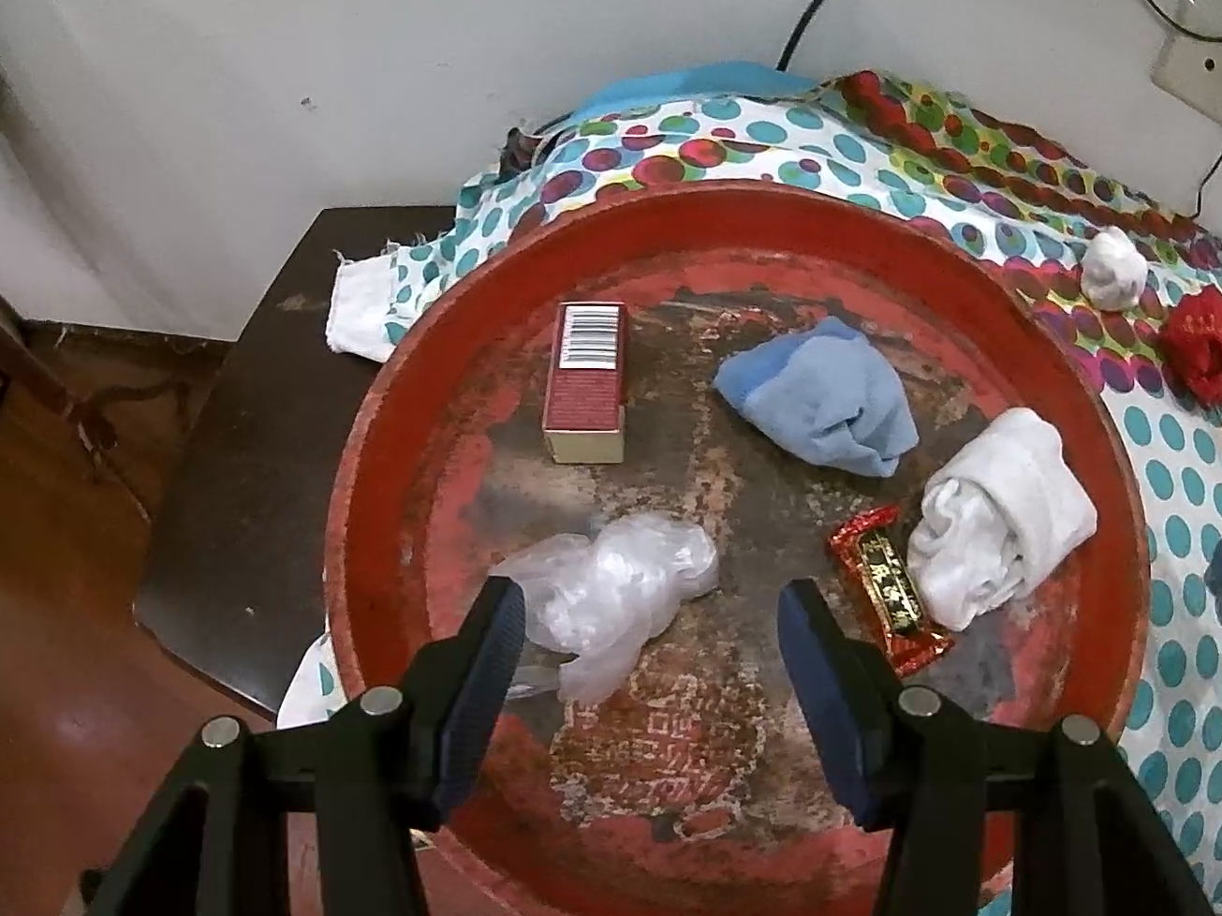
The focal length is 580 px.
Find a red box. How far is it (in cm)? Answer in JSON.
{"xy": [583, 390], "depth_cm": 21.9}
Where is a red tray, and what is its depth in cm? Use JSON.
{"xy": [667, 829], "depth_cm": 16.7}
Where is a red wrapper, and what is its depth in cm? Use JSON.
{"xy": [911, 639], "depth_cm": 18.4}
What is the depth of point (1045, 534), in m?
0.18
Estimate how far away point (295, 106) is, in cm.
43.5
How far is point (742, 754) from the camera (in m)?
0.18
